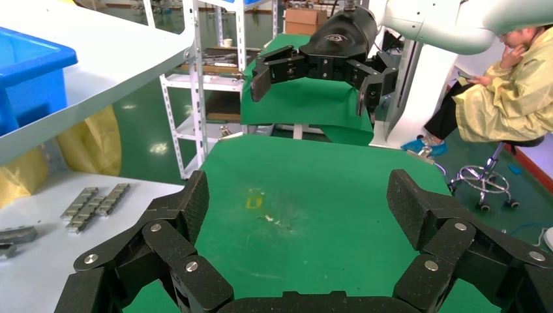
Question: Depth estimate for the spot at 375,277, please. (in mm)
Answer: I'd estimate 502 mm.

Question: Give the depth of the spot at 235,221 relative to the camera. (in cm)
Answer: The camera is 58.2 cm from the spot at 235,221.

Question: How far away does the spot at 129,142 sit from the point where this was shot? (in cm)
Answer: It's 231.7 cm away.

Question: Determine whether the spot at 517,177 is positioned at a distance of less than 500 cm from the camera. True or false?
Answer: True

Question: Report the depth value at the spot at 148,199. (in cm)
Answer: Estimated at 70.9 cm.

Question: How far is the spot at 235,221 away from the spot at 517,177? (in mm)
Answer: Roughly 2542 mm.

